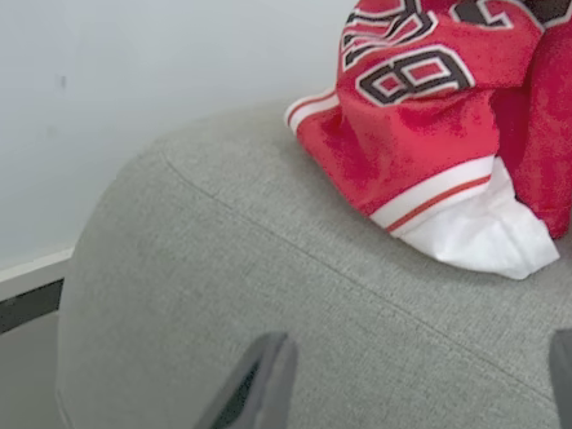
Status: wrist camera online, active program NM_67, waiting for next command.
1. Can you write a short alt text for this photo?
A crumpled red and white jersey lies on a grey upholstered surface beside a pale wall.
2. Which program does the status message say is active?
The active program is NM_67.
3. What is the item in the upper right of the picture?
A red sports jersey
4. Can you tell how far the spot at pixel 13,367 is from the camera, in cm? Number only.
65.0
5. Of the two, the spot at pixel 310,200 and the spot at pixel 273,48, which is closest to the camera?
spot at pixel 310,200
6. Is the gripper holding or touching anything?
No, the gripper doesn't appear to be holding anything.
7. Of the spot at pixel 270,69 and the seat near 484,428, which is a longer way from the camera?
spot at pixel 270,69
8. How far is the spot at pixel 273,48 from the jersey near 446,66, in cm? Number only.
52.6
